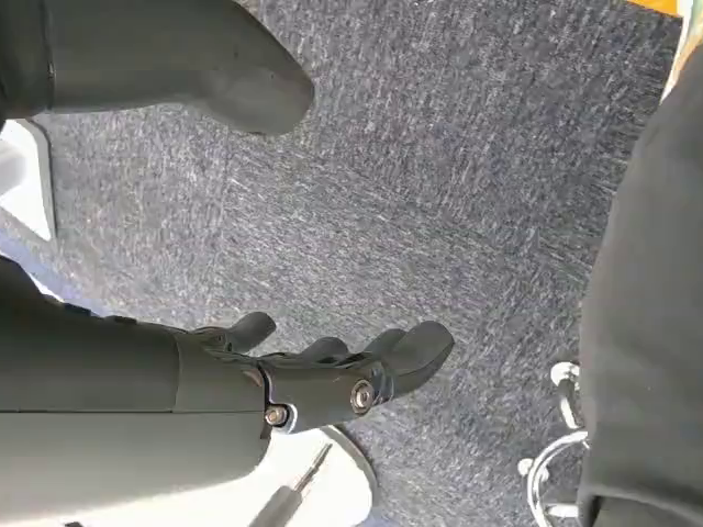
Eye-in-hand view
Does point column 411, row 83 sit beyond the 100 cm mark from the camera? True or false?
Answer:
false
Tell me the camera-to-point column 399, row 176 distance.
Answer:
64.7 cm
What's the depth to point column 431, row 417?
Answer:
80.7 cm
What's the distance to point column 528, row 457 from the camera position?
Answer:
74.4 cm
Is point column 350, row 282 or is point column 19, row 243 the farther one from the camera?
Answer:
point column 19, row 243
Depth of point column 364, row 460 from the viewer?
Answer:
91.5 cm
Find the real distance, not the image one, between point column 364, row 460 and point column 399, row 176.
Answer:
56.7 cm
